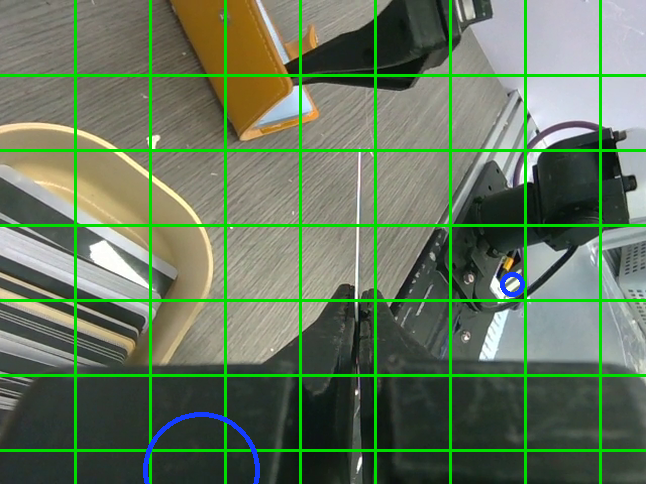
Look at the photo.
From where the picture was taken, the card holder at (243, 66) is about 25.3 centimetres away.
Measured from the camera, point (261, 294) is 27.0 centimetres away.
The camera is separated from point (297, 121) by 32.0 centimetres.
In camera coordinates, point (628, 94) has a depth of 57.2 centimetres.
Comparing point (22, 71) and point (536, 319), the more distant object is point (536, 319).
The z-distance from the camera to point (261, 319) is 26.6 centimetres.
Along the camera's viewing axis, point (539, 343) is 49.0 centimetres out.
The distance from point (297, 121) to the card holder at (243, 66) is 7.3 centimetres.
